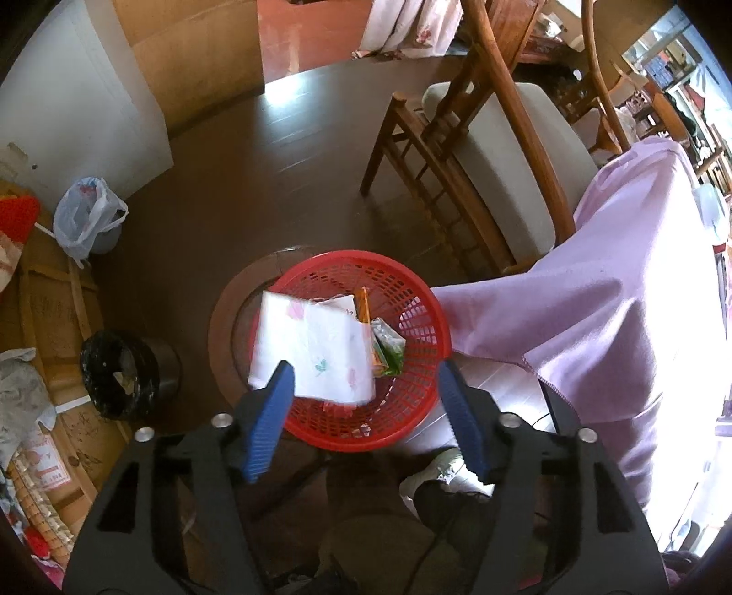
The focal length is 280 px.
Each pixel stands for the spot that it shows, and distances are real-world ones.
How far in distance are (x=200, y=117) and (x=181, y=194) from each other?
1.433 ft

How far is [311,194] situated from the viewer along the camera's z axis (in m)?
0.916

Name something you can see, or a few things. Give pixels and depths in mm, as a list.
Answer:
- round wooden stand (224, 320): 423 mm
- red basket (411, 403): 303 mm
- green packet (389, 347): 359 mm

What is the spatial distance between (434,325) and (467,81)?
38.0cm

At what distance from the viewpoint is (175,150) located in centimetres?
85.7

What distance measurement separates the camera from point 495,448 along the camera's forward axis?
0.062 metres

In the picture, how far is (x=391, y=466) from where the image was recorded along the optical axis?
793 millimetres

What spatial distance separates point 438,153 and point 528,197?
198mm

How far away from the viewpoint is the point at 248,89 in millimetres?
1043

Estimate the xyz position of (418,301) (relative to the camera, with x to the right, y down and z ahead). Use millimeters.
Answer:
(59, 10, 315)

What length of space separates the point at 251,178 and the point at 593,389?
3.483 feet

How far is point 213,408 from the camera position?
73.8 centimetres

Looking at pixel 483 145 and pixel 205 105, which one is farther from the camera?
pixel 205 105

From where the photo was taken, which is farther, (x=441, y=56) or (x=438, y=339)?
(x=441, y=56)

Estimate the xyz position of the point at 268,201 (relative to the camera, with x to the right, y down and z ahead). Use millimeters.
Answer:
(-336, -313, 887)

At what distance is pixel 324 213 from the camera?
0.909 m

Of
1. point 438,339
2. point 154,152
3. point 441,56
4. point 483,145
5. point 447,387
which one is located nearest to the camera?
point 447,387

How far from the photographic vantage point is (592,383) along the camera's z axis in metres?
0.146
